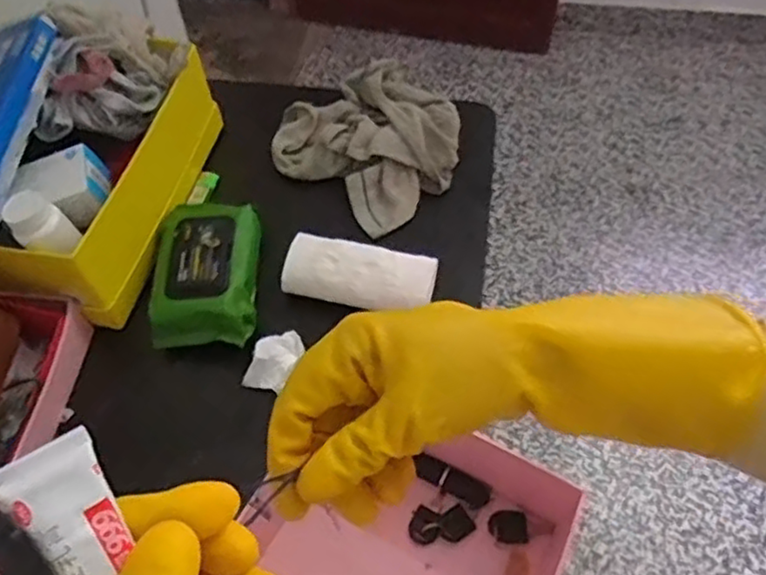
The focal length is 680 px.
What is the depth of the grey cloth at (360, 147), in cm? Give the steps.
Endpoints: (305, 102), (434, 194)
Physical span ≈ 18.5 cm
Span in pixels = sqrt((434 - 305)^2 + (194 - 102)^2) = 158 px
Depth = focal length * physical span / span in pixels = 680 * 18.5 / 158 = 79.6 cm
